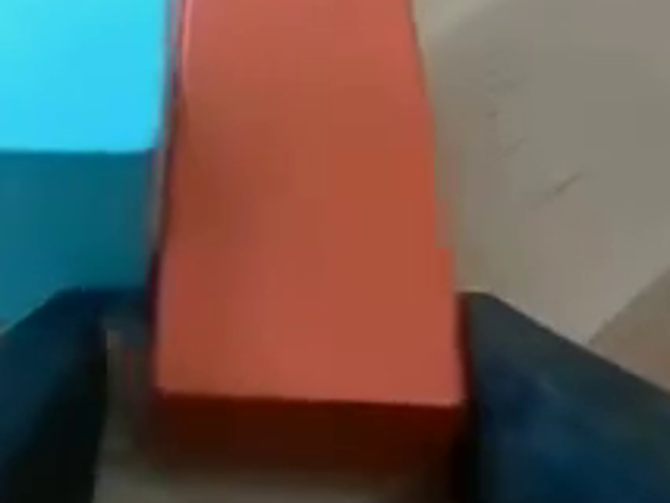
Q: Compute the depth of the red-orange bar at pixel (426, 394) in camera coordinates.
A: about 9.4 cm
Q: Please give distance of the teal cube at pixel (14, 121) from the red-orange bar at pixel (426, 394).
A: about 4.3 cm
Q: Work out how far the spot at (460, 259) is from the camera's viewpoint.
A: about 12.0 cm
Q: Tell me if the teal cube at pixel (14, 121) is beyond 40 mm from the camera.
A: yes
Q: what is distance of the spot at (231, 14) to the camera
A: about 11.6 cm
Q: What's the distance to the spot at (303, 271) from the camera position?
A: about 9.8 cm
